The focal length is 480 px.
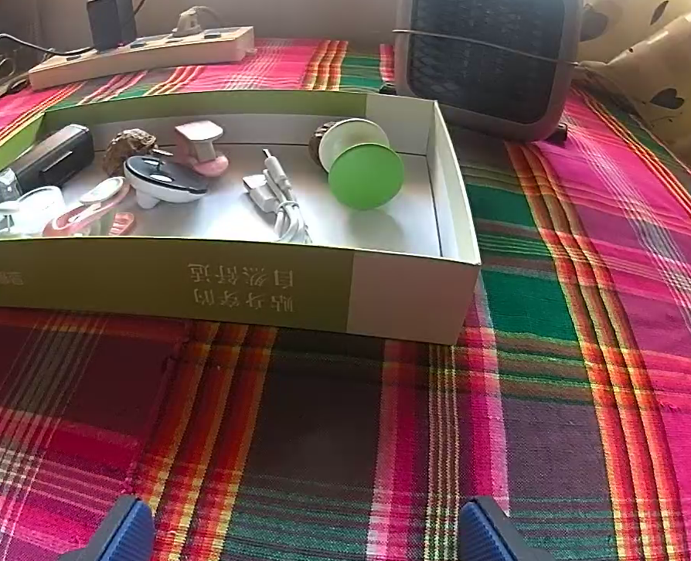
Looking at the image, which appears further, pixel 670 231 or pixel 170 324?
pixel 670 231

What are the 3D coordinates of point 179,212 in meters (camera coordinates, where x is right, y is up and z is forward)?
(-0.076, 0.034, 0.212)

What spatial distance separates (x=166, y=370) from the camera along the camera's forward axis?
14.5cm

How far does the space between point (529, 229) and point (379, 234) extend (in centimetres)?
7.8

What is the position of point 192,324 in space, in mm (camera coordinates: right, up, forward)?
(-53, -14, 160)

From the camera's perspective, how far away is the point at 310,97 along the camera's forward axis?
0.812 feet

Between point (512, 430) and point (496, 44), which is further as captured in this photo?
point (496, 44)

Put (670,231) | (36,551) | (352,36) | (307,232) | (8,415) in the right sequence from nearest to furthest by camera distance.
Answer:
(36,551)
(8,415)
(307,232)
(670,231)
(352,36)

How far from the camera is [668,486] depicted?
0.397ft

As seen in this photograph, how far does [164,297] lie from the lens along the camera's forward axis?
15.2cm

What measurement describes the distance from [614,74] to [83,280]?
1.810 ft

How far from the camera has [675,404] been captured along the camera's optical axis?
5.78 inches

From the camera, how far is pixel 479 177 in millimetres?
258

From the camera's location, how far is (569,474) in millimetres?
124

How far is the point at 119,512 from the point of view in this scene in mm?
87

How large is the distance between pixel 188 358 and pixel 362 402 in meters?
0.059

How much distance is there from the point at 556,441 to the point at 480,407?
0.027 meters

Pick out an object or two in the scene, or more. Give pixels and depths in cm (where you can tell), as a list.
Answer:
- white cable [282,188]
- green-and-white spool [363,170]: 20.3 cm
- grey fan heater [491,59]: 27.0 cm
- shallow green box [150,279]: 14.6 cm
